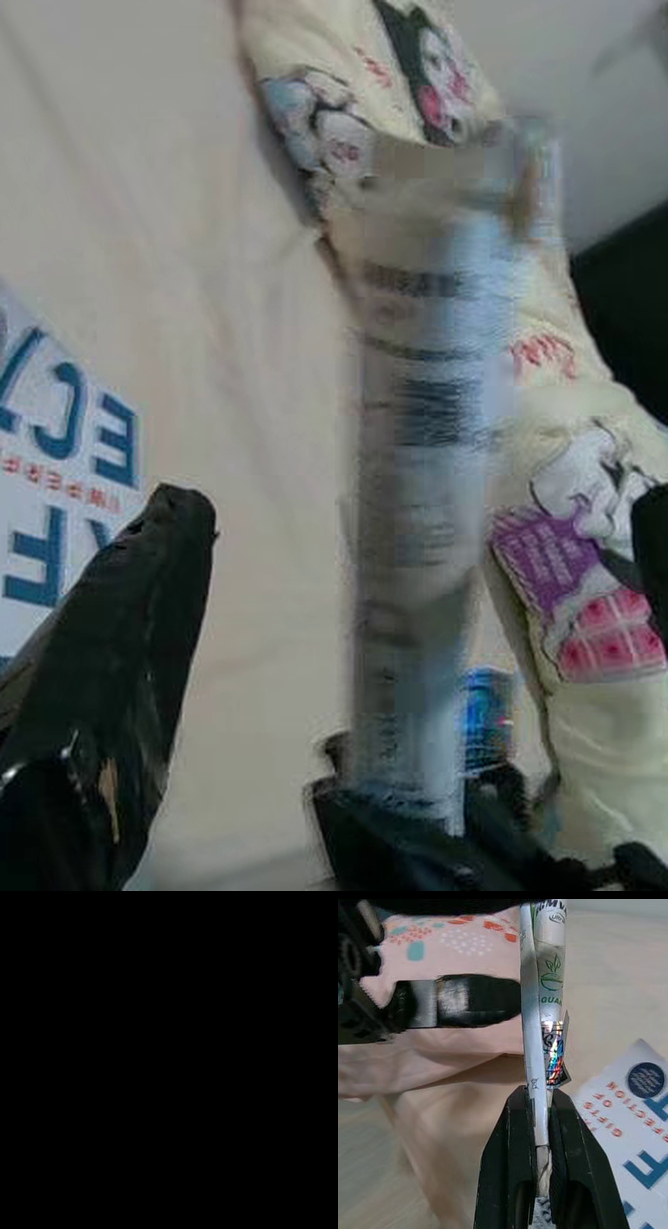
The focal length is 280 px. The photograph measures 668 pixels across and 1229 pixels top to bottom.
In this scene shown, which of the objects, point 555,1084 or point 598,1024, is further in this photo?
point 598,1024

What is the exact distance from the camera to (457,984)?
0.13 m

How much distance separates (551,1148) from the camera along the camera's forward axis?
0.08 m

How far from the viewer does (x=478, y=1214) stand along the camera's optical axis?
63 mm

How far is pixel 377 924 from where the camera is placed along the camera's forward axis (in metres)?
0.12

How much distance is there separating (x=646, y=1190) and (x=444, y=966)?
294 mm

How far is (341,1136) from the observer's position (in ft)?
3.10

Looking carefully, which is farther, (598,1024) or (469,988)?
(598,1024)

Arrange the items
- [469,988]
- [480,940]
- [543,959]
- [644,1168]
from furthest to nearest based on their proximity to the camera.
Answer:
[480,940] > [644,1168] > [469,988] > [543,959]

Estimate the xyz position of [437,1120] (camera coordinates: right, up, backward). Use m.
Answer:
(-0.076, -0.066, -0.330)

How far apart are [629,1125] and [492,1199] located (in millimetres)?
208

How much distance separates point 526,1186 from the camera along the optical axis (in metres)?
0.07

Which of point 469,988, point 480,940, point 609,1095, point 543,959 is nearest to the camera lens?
point 543,959

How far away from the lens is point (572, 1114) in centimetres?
8.8

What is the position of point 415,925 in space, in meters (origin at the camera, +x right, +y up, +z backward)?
(-0.118, 0.187, -0.376)

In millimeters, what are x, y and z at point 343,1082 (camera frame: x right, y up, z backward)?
(-216, -25, -381)

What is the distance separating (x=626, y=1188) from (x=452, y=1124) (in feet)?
0.62

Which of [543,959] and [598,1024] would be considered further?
[598,1024]

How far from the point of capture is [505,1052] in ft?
0.97

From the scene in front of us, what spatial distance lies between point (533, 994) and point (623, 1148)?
183 mm

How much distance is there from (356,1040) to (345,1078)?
0.30 meters

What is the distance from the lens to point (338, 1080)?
378 millimetres

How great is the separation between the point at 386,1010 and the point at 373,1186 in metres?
0.86
